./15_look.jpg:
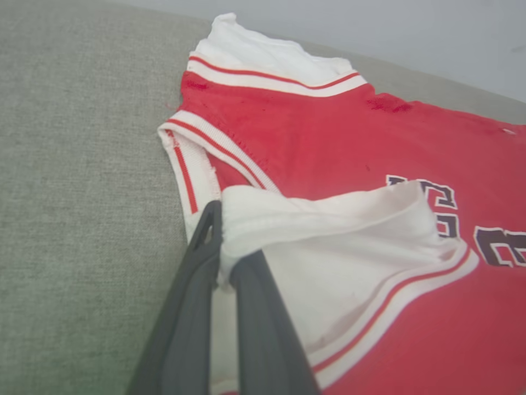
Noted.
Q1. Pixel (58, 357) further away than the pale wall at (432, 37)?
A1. No

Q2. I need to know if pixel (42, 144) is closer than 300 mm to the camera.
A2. Yes

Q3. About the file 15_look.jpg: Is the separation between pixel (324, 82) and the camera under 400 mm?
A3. Yes

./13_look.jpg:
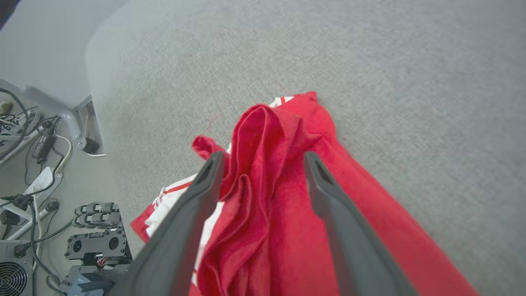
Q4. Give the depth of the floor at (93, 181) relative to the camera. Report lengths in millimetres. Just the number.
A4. 676

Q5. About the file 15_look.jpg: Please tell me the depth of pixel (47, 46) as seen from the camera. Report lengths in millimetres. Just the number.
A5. 171

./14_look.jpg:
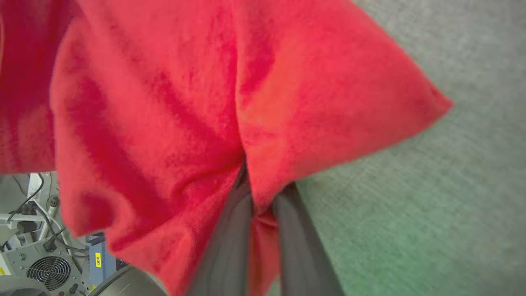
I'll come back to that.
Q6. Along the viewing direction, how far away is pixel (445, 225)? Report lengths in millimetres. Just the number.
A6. 64

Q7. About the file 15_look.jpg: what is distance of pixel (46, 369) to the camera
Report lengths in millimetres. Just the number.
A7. 94

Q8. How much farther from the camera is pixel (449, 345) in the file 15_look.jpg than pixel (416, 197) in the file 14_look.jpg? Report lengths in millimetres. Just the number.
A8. 92

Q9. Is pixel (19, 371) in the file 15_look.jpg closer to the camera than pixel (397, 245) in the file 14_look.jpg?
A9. No

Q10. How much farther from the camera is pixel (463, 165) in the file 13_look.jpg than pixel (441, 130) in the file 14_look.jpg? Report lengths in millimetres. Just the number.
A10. 70

